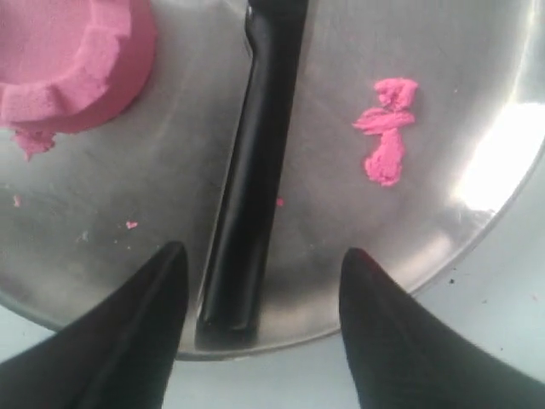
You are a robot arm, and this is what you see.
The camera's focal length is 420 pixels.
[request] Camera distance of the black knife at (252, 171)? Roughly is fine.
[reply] Approximately 6in
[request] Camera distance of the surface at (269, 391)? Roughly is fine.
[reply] Approximately 7in
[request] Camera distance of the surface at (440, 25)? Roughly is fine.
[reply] Approximately 6in
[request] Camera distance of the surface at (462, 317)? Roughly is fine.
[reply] Approximately 7in
